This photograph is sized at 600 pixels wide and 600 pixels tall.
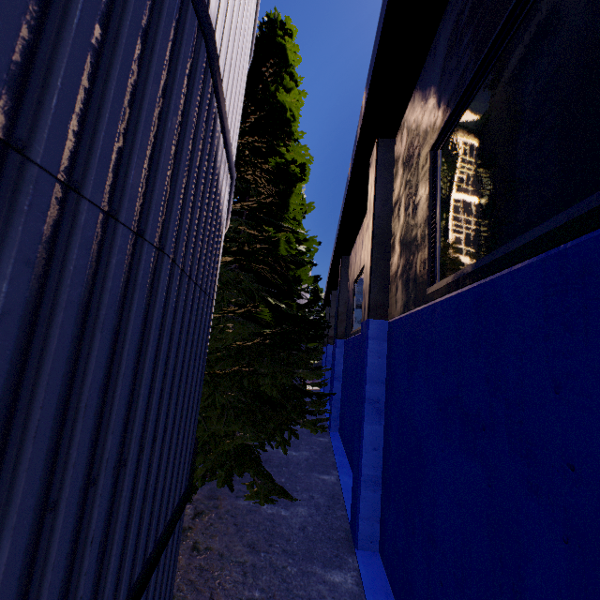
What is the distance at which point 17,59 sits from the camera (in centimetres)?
72

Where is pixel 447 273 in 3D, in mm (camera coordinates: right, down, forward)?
(2192, -397, 4453)

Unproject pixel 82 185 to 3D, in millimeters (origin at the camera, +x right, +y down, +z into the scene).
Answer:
(-686, -362, 945)

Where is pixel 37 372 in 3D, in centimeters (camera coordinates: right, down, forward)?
(-74, 20, 84)

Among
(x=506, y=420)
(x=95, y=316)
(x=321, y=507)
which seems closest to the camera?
(x=95, y=316)

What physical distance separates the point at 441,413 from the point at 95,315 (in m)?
4.20

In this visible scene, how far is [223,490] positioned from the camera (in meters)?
8.66

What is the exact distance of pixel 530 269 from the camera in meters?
2.54

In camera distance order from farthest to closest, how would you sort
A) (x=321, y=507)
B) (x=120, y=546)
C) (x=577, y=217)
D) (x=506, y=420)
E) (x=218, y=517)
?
1. (x=321, y=507)
2. (x=218, y=517)
3. (x=506, y=420)
4. (x=577, y=217)
5. (x=120, y=546)

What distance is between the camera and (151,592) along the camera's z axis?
1917 millimetres

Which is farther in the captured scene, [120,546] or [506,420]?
[506,420]

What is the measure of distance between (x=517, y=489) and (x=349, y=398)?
11.0 metres

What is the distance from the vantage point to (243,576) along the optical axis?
18.0 ft

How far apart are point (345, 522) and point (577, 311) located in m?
7.89

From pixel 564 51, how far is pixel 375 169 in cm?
574

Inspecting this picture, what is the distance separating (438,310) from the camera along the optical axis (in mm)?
4371

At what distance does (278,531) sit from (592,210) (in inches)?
321

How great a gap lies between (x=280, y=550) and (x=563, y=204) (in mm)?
7599

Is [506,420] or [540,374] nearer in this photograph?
[540,374]

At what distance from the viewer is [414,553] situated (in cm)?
449

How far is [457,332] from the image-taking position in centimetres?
372

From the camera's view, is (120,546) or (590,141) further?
(590,141)

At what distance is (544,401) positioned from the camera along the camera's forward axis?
2.27 meters
